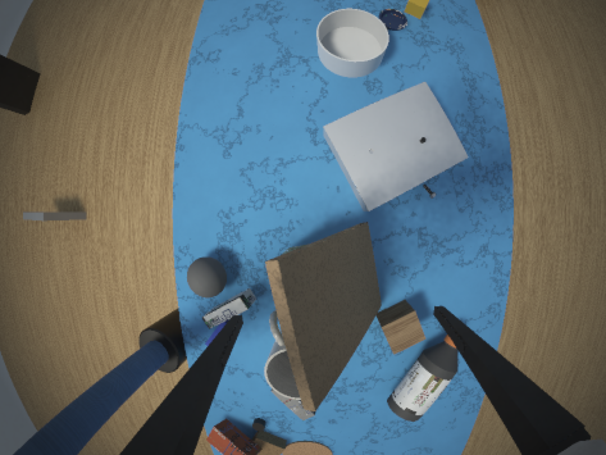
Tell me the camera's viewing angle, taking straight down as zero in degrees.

6 deg

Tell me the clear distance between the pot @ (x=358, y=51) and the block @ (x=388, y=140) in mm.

59 mm

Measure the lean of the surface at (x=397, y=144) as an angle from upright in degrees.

90 deg

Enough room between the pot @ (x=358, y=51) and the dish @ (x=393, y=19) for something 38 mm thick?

no

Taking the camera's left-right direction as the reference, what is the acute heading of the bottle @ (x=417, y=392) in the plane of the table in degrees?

62 deg

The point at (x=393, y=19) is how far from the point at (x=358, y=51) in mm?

103 mm

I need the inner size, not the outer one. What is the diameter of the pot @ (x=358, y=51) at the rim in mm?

100 mm

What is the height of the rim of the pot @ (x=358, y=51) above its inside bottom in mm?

44 mm

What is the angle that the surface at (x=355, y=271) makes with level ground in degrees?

66 deg

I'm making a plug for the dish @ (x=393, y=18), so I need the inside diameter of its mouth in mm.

42 mm

